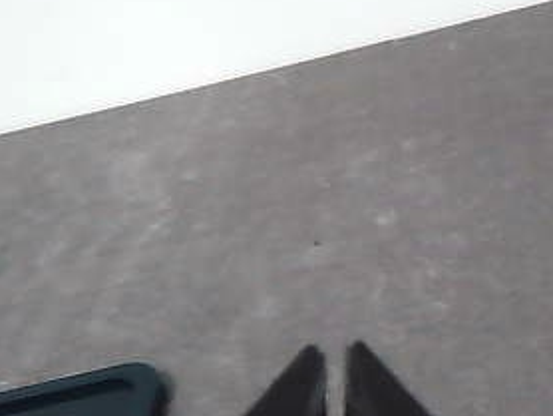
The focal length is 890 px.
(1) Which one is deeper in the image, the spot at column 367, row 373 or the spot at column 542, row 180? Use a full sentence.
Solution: Between the spot at column 367, row 373 and the spot at column 542, row 180, the one that lies farther from the camera is the spot at column 542, row 180.
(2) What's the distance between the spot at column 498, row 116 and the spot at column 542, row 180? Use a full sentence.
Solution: The distance from the spot at column 498, row 116 to the spot at column 542, row 180 is 3.6 inches.
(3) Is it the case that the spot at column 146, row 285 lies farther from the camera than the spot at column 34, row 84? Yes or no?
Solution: no
